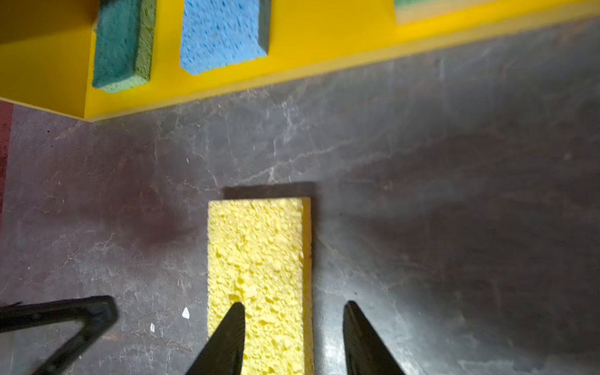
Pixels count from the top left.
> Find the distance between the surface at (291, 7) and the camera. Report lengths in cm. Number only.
15.2
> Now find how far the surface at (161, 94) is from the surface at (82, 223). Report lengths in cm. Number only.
20.1
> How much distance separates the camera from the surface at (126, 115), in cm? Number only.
25.1
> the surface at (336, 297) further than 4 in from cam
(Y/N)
Y
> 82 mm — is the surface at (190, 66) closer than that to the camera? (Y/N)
N
